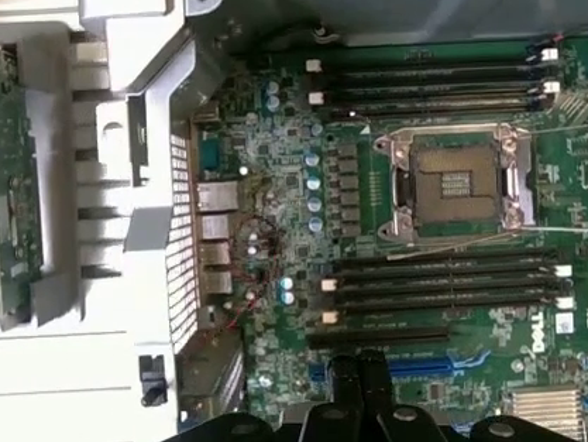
please estimate depth for the ram at (x=443, y=284)
A rough figure will do.
It's 36 cm away.
Quick one: depth of the green motherboard at (x=274, y=280)? A rough figure will do.
About 36 cm from the camera.
Is pixel (x=100, y=308) more than 20 cm from where the picture was taken? (yes/no)
Yes.
How much is the distance from the ram at (x=443, y=284) to pixel (x=525, y=257)? A rough figure will do.
Looks like 6 cm.
Kindly provide the distance between the green motherboard at (x=274, y=280) and pixel (x=71, y=58). A rough figure will do.
The distance is about 21 cm.
Guess how far pixel (x=509, y=195) is from the lens. A rough figure will do.
Its depth is about 35 cm.
